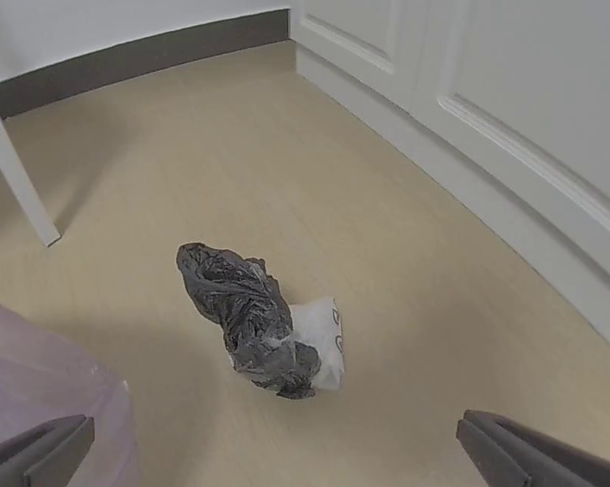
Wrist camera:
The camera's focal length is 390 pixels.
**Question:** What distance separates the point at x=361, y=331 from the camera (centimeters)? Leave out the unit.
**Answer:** 44.3

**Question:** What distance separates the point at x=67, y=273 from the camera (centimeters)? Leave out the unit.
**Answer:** 47.9

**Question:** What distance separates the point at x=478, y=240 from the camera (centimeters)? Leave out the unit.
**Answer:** 54.1

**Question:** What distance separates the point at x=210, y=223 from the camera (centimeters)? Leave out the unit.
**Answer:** 55.1

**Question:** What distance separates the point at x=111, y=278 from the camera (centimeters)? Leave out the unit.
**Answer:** 47.7

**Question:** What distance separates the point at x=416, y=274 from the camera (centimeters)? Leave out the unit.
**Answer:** 50.0

